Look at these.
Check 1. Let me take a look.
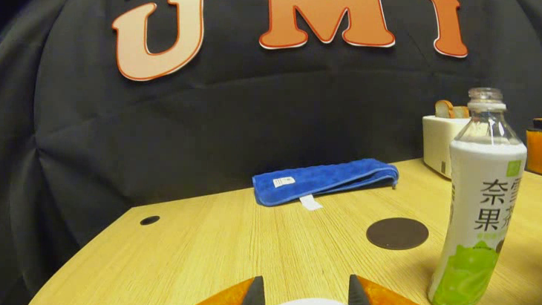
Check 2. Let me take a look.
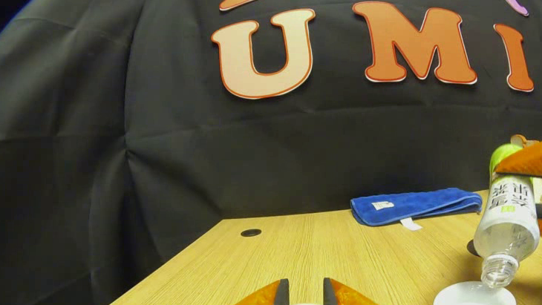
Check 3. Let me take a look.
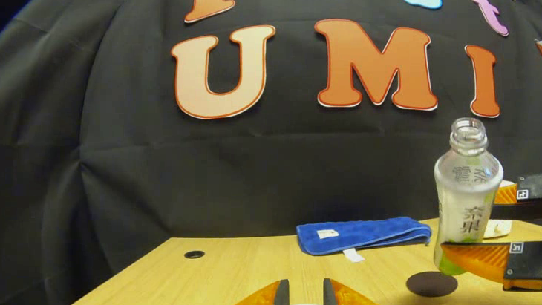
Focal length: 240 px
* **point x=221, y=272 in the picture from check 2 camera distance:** 35.7 centimeters
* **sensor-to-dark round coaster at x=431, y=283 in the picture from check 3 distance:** 27.0 centimeters
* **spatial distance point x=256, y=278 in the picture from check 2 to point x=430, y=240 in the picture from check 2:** 33.5 centimeters
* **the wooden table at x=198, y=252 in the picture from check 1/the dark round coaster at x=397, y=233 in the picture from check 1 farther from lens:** the wooden table
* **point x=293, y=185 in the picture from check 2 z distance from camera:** 66.1 centimeters
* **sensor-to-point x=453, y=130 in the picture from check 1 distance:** 38.9 centimeters
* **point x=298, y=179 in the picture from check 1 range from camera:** 56.4 centimeters
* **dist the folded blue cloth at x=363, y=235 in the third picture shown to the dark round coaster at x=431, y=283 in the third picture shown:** 24.5 centimeters
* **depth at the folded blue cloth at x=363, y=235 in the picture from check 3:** 51.1 centimeters
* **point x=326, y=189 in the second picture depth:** 64.1 centimeters
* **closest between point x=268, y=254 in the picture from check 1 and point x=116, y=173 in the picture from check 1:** point x=268, y=254 in the picture from check 1
